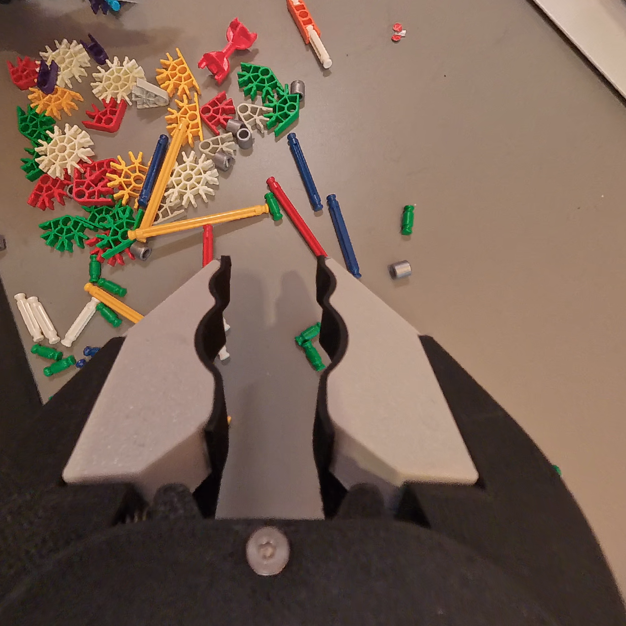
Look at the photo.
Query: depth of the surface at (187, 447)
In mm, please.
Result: 66 millimeters
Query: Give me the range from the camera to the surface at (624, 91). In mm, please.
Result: 248 millimeters
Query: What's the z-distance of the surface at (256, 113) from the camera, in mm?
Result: 241 millimeters
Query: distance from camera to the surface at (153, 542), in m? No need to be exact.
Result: 0.05 meters
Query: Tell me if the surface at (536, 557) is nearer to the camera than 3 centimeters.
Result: no
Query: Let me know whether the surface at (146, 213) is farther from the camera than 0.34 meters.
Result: no
